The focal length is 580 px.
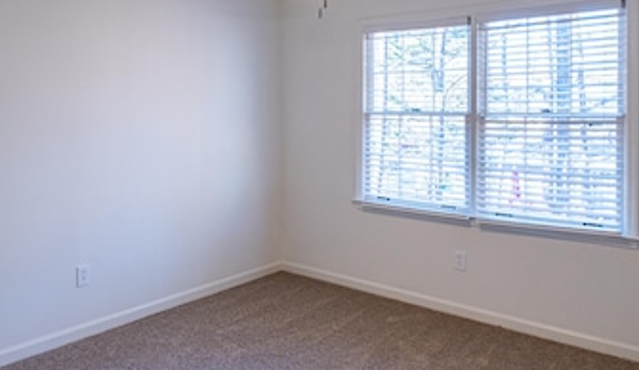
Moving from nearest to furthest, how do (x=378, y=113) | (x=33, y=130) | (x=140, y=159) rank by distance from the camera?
1. (x=33, y=130)
2. (x=140, y=159)
3. (x=378, y=113)

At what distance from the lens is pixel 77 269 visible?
348 cm

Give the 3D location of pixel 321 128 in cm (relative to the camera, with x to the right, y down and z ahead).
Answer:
(-1, -47, 493)

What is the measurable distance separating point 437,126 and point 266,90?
1.50 meters

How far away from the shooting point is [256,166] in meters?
4.96

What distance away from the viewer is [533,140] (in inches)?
157

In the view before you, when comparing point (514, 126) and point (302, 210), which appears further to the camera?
point (302, 210)

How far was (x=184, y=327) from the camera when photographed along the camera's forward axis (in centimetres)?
381

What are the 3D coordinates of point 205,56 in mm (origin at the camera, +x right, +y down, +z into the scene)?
(-895, -997, 4374)

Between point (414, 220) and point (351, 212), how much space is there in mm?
538

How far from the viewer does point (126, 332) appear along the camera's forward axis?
3.66 metres

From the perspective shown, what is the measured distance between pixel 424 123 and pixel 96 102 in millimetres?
2361

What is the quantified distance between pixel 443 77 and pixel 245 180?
1751mm

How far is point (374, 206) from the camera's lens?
4668mm

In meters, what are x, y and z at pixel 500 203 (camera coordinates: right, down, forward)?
(1.19, 0.12, 4.15)

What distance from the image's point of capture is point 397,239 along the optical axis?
4.58 metres

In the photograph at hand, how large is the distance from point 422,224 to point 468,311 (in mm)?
690

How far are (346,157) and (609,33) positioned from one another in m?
1.95

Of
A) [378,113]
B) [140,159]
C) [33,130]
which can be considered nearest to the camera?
[33,130]

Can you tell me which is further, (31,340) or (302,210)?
(302,210)

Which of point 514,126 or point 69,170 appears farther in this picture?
point 514,126

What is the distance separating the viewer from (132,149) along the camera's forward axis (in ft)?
12.5

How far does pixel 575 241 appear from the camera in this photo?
12.8 ft
